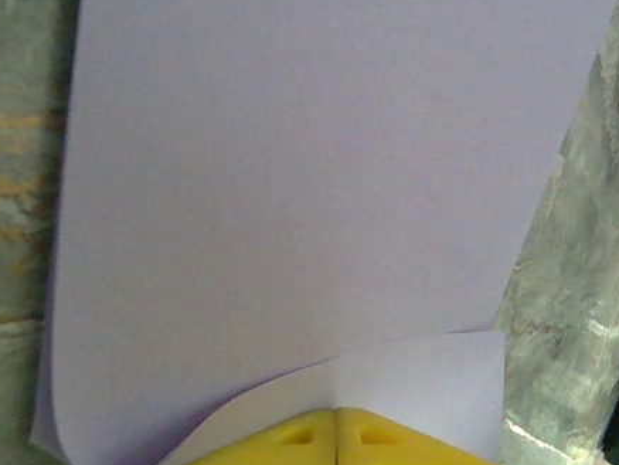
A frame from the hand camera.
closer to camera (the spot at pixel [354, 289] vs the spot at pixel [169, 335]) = spot at pixel [169, 335]
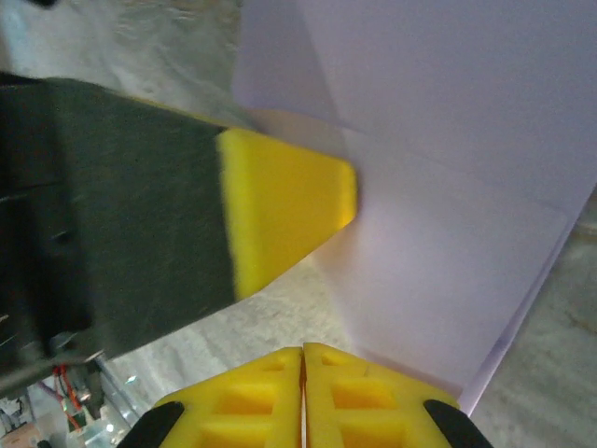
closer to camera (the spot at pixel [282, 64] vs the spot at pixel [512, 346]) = spot at pixel [512, 346]
